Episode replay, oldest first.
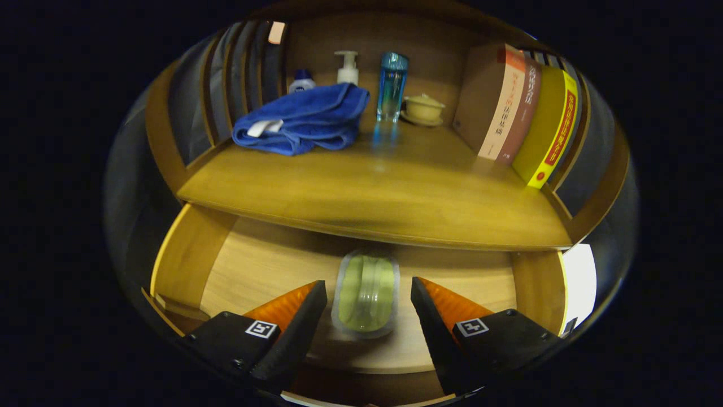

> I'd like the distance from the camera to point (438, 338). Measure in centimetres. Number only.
7.0
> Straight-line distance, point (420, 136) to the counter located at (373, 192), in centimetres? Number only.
21.6
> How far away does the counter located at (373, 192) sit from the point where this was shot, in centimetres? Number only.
18.1
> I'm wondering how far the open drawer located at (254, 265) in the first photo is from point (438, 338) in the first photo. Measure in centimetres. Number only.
28.5
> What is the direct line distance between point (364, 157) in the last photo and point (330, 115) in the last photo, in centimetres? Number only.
8.4
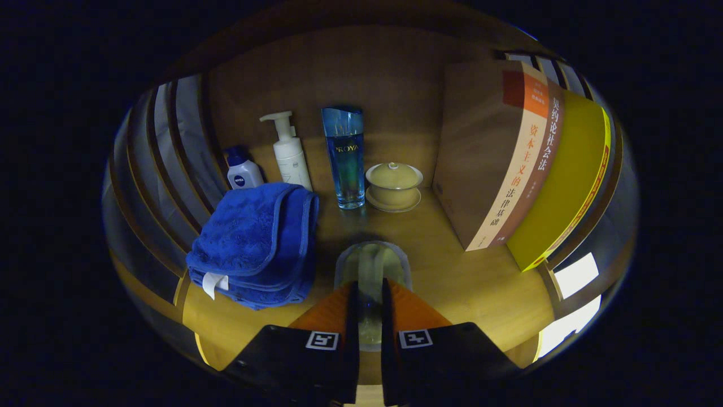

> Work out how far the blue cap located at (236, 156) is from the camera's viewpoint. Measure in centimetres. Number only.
26.7
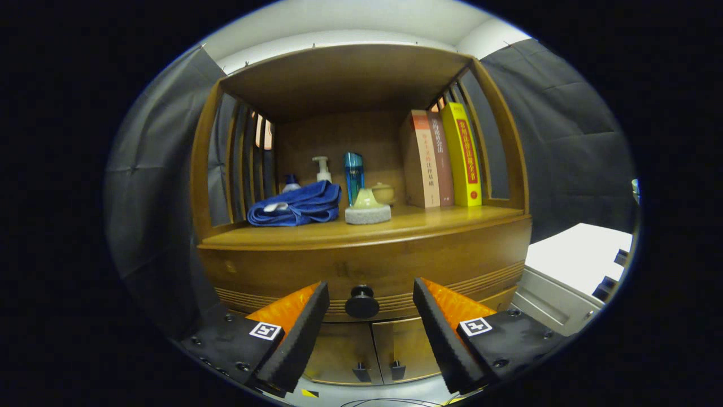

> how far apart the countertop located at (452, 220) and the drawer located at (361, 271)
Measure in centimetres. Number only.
15.9
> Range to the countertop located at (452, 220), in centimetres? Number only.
26.3
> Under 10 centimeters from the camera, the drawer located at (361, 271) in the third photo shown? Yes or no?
no
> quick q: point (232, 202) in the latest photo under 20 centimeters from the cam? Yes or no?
no
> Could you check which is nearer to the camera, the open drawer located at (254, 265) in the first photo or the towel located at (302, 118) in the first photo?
towel
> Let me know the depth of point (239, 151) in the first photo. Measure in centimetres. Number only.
24.1
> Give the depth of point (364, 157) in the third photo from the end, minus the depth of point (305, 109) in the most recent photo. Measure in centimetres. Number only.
-29.0
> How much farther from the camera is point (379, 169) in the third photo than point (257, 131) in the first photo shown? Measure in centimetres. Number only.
43.3
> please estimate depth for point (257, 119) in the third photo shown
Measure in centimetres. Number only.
45.1
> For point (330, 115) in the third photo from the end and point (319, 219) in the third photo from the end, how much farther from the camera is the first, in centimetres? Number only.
6.3
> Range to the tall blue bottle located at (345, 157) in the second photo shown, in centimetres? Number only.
25.2
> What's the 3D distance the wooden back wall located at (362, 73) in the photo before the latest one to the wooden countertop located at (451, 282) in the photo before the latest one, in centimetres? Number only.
38.6
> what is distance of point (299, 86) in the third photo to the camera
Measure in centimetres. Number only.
37.3
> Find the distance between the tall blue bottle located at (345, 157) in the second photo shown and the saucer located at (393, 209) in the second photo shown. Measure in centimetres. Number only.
12.2
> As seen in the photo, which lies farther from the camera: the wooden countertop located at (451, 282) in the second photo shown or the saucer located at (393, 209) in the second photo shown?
saucer
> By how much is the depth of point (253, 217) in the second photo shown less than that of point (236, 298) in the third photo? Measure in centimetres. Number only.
4.1
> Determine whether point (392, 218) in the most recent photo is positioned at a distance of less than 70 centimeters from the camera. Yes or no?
yes
